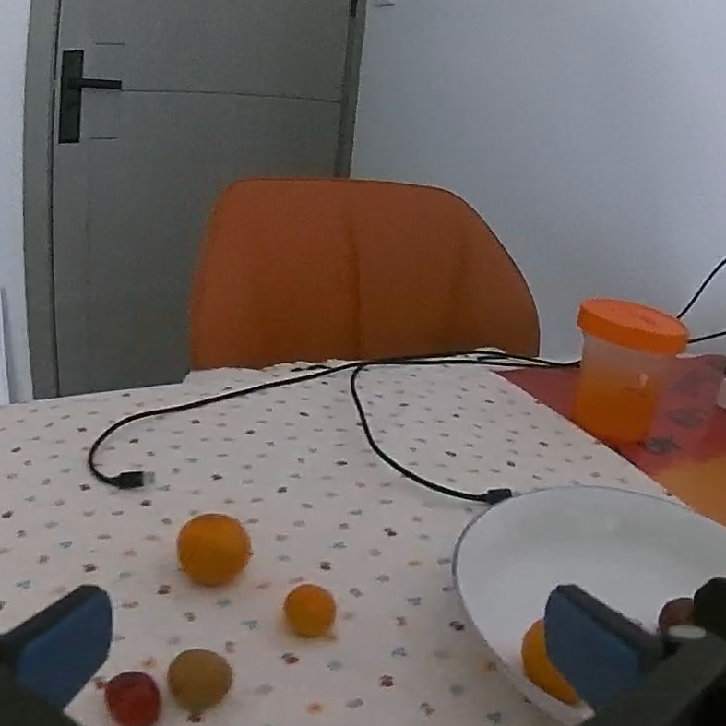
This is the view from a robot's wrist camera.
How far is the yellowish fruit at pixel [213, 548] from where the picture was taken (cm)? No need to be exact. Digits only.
34

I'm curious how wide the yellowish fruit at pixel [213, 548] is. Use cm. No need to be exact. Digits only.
4

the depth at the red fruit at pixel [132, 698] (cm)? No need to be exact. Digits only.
25

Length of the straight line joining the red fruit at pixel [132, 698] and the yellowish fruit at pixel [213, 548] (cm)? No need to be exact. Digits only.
10

